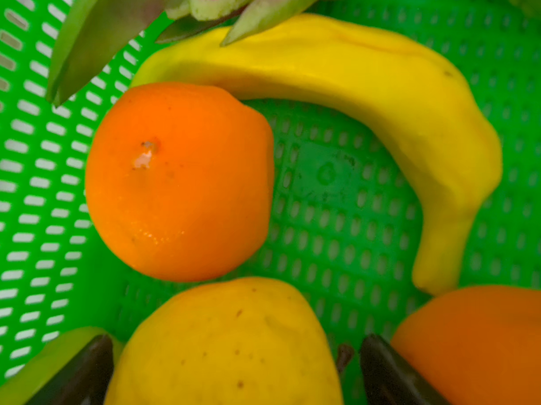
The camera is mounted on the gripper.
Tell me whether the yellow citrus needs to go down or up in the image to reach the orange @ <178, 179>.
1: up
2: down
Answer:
1
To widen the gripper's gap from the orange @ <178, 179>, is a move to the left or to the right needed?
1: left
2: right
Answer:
2
